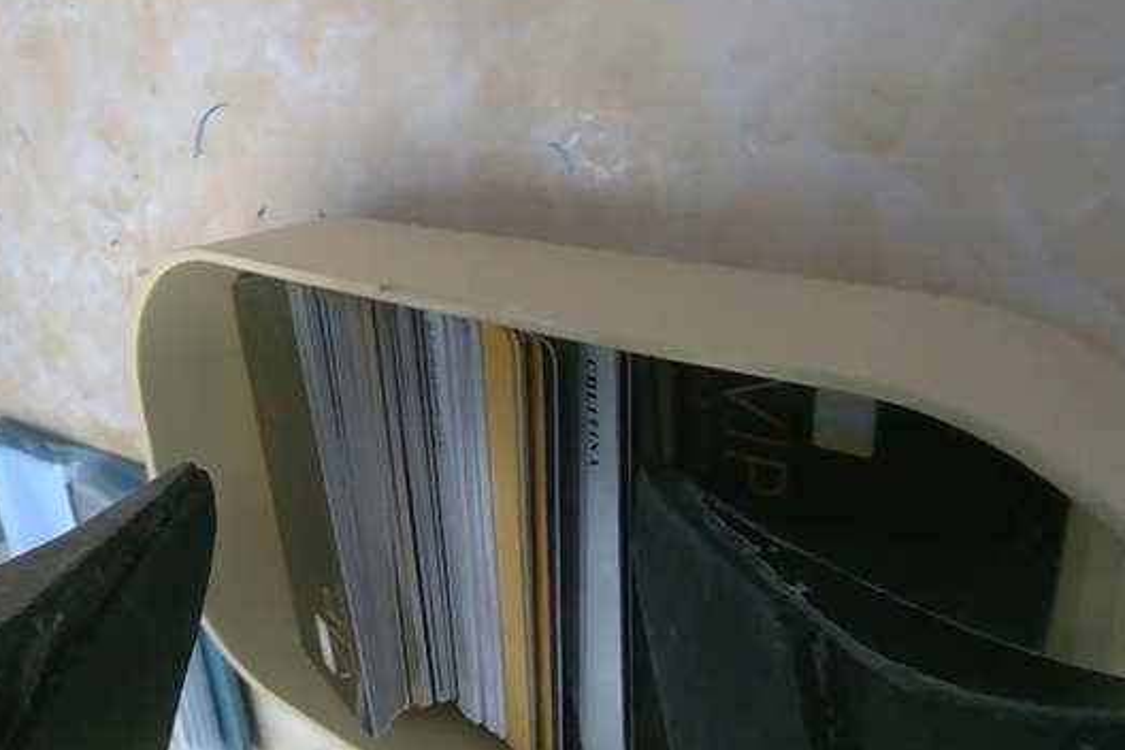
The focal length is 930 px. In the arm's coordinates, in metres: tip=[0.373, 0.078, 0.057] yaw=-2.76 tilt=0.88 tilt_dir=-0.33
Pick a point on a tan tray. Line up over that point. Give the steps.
Tan tray: at (938, 354)
Spot straight below the gripper: (451, 464)
Gap right in the image ~ 0.069 m
Gap up in the image ~ 0.035 m
Image right, in the arm's axes = (cos(yaw), sin(yaw)) = (cos(-2.76), sin(-2.76)) = (-0.928, -0.372)
Image up, in the arm's axes = (-sin(yaw), cos(yaw)) = (0.372, -0.928)
Move = gap right * image right + gap up * image up = 0.069 * (-0.928, -0.372) + 0.035 * (0.372, -0.928) = (-0.051, -0.058) m
Goal = tip + move = (0.373, 0.078) + (-0.051, -0.058) = (0.322, 0.020) m
Distance to move = sqrt((-0.051)**2 + (-0.058)**2) = 0.077 m
Lined up already (within 0.02 m)? 0.077 >= 0.02, so no
